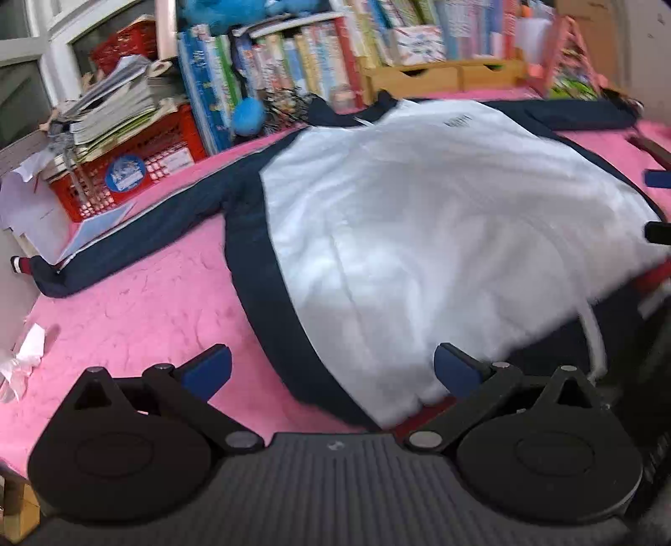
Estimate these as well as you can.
| the spot at 166,233 distance from viewpoint | 350 mm |
| camera-to-spot at 505,190 distance | 253 mm |
| distance camera to the spot at 483,279 | 180 mm |
| sensor-to-spot at 175,88 distance | 499 mm |
| excess range of the spot at 529,48 relative to the spot at 548,314 | 392 mm |
| the spot at 218,257 camera depth | 290 mm |
| spatial distance the spot at 529,48 to the spot at 505,190 | 697 mm |
